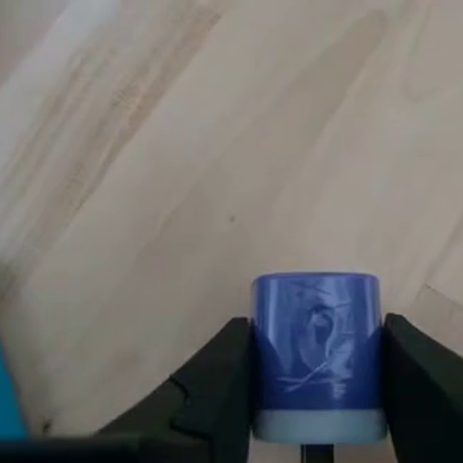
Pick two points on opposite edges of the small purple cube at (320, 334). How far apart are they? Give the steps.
Real size ≈ 3.2 cm
Edges: (320, 272), (320, 443)
Apparent size = 443 - 272 = 171 px
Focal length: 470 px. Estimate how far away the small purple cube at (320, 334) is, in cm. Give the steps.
Depth = focal length × real size / apparent size = 470 × 3.2 / 171 = 8.8 cm
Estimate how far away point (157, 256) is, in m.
0.129
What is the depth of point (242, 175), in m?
0.133
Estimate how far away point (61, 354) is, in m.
0.124
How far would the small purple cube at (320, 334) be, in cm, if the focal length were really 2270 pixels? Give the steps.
Depth = focal length × real size / apparent size = 2270 × 3.2 / 171 = 42.5 cm
